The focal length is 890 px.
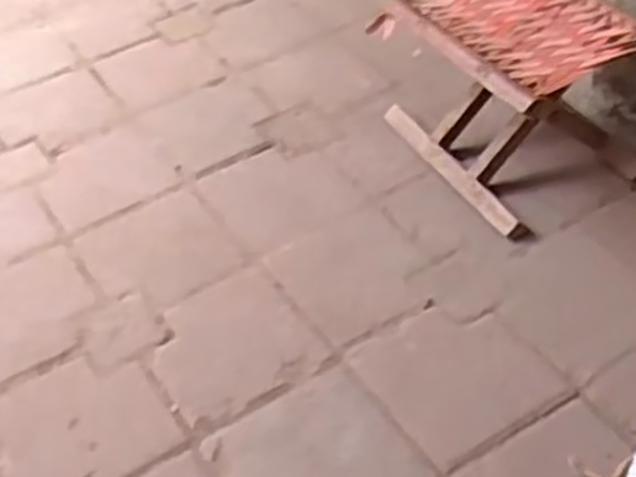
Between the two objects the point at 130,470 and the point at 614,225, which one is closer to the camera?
the point at 130,470

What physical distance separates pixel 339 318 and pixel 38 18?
1016 mm

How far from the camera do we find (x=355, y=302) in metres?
1.200

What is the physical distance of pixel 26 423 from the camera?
3.550 feet

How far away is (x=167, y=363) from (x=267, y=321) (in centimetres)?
13.9

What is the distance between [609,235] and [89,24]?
1.068m

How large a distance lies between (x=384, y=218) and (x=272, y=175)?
19.9 centimetres

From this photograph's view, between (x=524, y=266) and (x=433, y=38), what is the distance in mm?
337

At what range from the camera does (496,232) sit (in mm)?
1267

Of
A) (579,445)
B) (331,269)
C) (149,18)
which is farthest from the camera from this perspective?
(149,18)

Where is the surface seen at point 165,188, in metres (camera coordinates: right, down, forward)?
(-0.237, -0.077, 1.382)

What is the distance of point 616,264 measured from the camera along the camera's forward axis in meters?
1.219

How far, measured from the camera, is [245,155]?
4.699 ft

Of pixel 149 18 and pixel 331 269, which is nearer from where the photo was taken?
pixel 331 269

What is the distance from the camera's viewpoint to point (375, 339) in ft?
3.778

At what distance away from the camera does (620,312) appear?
45.45 inches

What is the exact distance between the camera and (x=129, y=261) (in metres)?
1.266

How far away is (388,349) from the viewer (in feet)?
3.722

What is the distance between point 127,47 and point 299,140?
0.469 meters

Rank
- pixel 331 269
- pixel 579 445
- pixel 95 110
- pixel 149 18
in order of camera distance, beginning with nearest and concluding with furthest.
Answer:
pixel 579 445, pixel 331 269, pixel 95 110, pixel 149 18

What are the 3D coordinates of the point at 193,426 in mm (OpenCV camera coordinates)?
(-146, 219, 1063)

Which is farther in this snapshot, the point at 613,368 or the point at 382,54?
the point at 382,54

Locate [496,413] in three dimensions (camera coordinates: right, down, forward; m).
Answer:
(0.206, 0.201, 1.050)
